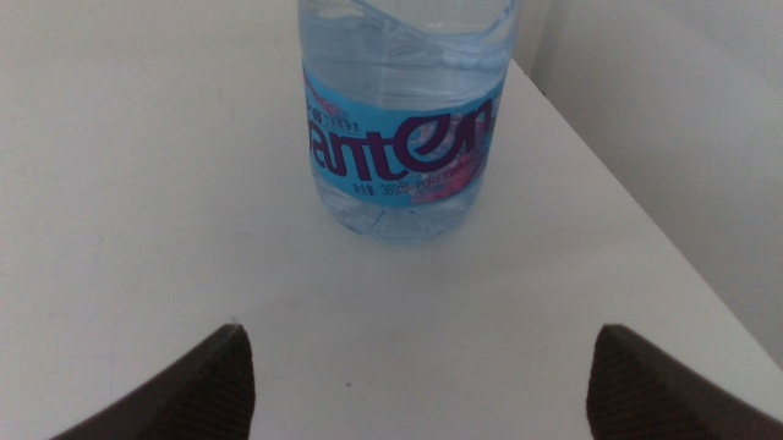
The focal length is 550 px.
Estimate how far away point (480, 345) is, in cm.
17.9
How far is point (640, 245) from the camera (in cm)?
21.6
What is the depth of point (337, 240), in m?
0.203
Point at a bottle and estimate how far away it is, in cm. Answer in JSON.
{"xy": [406, 59], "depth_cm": 14.9}
